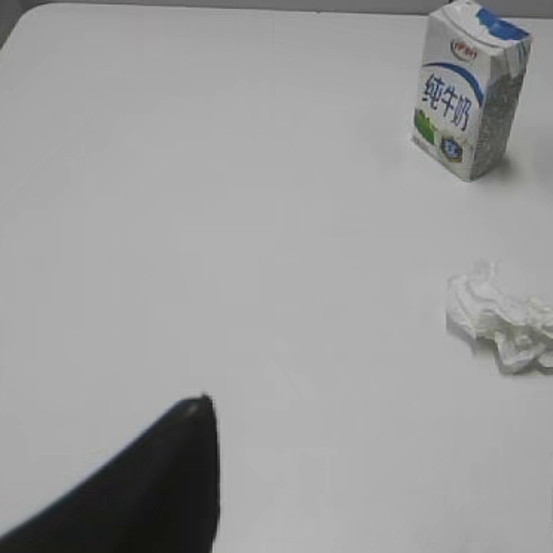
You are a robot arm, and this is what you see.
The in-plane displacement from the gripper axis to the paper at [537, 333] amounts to 3 inches right and 4 inches down.
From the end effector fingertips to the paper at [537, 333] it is 11 inches.
